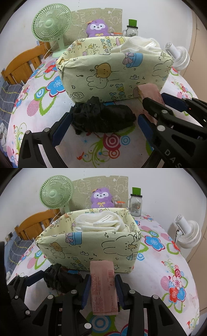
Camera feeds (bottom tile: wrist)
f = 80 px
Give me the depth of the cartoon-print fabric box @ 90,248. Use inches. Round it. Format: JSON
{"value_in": 5}

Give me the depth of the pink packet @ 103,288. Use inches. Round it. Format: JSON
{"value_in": 4}

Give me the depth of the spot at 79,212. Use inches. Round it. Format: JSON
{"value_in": 8}

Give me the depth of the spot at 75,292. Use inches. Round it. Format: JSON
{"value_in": 3}

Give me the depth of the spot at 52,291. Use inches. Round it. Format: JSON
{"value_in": 6}

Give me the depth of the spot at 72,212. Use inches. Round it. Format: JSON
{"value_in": 8}

